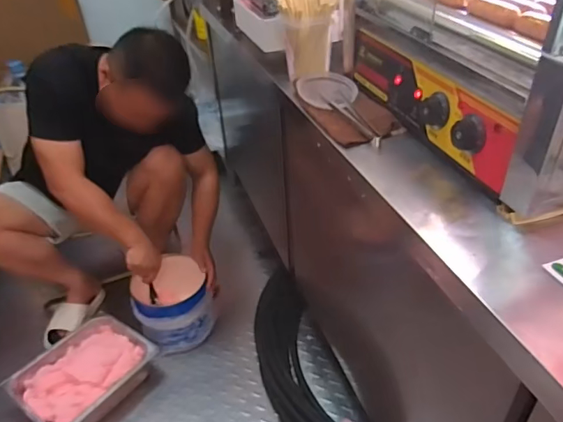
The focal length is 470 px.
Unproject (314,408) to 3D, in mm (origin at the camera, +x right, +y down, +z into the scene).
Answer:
(91, 530, 1241)

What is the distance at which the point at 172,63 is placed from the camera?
1.14m

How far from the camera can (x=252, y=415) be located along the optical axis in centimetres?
124.4

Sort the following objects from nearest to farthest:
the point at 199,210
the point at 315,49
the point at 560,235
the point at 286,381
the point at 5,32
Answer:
the point at 560,235
the point at 315,49
the point at 286,381
the point at 199,210
the point at 5,32

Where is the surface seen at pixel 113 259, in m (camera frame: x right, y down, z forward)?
(-0.618, 0.184, 1.767)

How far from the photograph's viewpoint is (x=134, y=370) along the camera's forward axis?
1.30m

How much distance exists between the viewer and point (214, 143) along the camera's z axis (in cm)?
209.4

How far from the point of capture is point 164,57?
112.5cm

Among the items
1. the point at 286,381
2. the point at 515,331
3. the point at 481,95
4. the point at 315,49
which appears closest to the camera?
the point at 515,331

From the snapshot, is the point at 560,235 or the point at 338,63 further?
the point at 338,63

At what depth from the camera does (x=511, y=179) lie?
1.960 feet

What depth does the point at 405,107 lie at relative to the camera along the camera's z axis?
821 millimetres

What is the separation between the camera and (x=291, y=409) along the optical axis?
4.072ft

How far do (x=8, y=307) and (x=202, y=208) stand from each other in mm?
983

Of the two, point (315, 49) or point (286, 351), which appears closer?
point (315, 49)

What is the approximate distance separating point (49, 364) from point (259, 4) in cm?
108.1

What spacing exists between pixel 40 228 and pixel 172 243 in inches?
18.63

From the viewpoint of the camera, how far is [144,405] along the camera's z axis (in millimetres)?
1292

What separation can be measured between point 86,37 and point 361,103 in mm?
1844

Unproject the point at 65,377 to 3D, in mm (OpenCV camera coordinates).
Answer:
(-581, 451, 1282)

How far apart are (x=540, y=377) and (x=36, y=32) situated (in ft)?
7.99

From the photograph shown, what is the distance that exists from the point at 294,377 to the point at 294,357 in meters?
0.07
